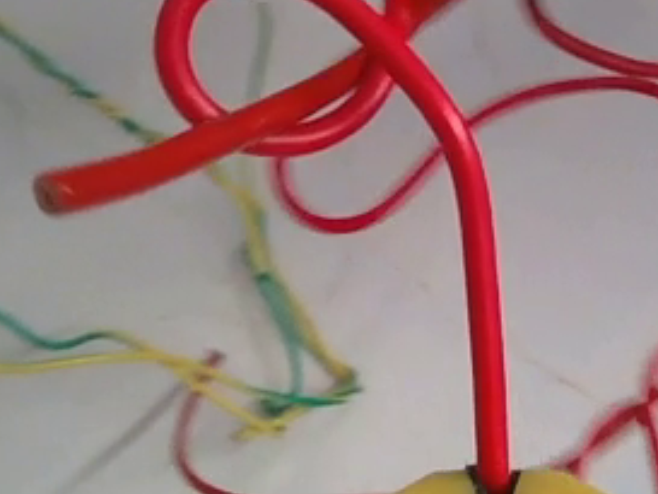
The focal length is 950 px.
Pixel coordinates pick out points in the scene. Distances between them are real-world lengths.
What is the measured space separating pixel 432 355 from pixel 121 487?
0.419ft

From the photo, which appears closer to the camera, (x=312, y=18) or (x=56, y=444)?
(x=56, y=444)

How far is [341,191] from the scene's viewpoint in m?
0.423

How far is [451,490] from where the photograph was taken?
0.286ft

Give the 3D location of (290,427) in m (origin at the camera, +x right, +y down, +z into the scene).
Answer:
(-0.013, 0.065, 0.355)

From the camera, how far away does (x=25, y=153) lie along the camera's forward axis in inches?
15.51

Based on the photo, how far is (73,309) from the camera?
0.362 m

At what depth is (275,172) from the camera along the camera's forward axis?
0.420 meters

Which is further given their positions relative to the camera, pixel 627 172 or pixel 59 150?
pixel 627 172

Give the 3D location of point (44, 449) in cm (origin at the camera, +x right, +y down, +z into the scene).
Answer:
(-9.1, 6.5, 33.1)

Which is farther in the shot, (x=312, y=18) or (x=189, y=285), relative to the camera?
(x=312, y=18)

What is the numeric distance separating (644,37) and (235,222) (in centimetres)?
30.0

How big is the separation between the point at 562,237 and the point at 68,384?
0.742 feet

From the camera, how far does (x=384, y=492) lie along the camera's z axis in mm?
349

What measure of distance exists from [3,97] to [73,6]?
0.210 ft

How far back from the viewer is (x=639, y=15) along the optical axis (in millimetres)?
564

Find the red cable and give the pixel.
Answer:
(488, 321)

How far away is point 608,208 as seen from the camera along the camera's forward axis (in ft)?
1.510
